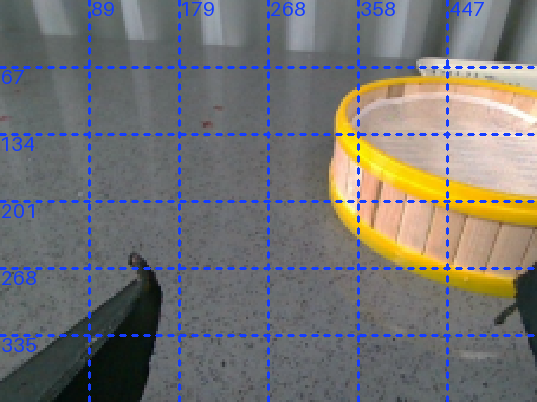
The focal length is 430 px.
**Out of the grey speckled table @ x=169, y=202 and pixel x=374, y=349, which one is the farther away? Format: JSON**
{"result": "grey speckled table @ x=169, y=202"}

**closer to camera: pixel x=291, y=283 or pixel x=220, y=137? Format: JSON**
{"result": "pixel x=291, y=283"}

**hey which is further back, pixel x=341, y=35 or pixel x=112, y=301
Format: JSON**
{"result": "pixel x=341, y=35"}

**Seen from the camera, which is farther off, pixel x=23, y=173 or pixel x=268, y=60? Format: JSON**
{"result": "pixel x=268, y=60"}

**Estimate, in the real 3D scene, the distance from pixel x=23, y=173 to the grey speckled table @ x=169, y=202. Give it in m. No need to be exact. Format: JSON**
{"result_m": 0.13}

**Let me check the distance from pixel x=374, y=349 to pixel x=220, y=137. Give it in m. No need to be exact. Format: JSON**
{"result_m": 0.27}

